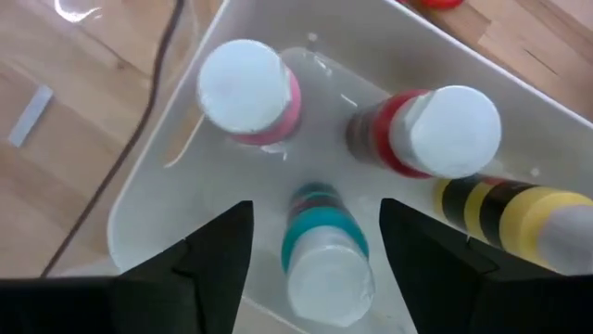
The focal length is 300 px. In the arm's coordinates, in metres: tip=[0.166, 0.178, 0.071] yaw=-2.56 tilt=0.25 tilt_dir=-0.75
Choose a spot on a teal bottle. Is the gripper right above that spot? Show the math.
Teal bottle: at (326, 252)
Spot straight below the gripper: (323, 217)
Error right in the picture ≈ 0.001 m
Error up in the picture ≈ -0.006 m
Picture right, in the arm's axes = (cos(yaw), sin(yaw)) = (cos(-2.56), sin(-2.56)) = (-0.836, -0.549)
Picture up, in the arm's axes = (-sin(yaw), cos(yaw)) = (0.549, -0.836)
Move = error right * picture right + error up * picture up = 0.001 * (-0.836, -0.549) + (-0.006) * (0.549, -0.836) = (-0.004, 0.004) m
Goal = tip + move = (0.166, 0.178) + (-0.004, 0.004) = (0.162, 0.182) m
Length of the move = sqrt((-0.004)^2 + 0.004^2) = 0.006 m
Lined up (within 0.02 m)? 0.006 < 0.02, so yes
